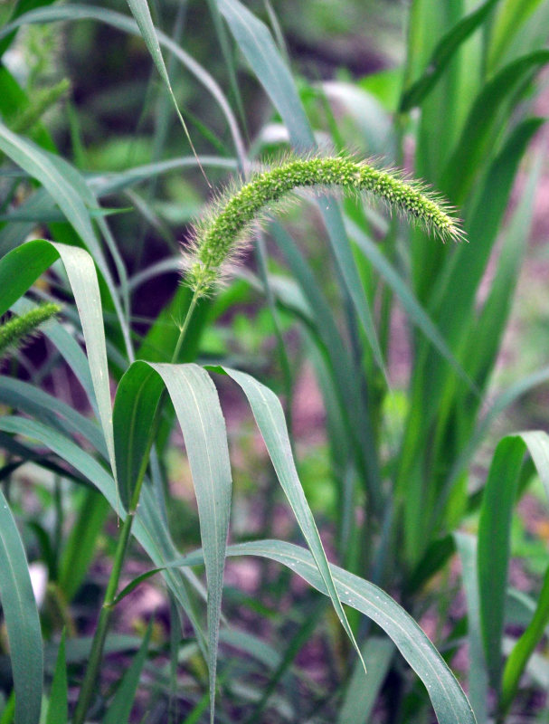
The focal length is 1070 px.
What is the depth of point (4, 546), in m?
0.49
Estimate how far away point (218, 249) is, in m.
0.48
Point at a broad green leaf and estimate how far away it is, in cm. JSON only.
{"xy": [201, 460], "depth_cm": 44.5}
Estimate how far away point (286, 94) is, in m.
0.60
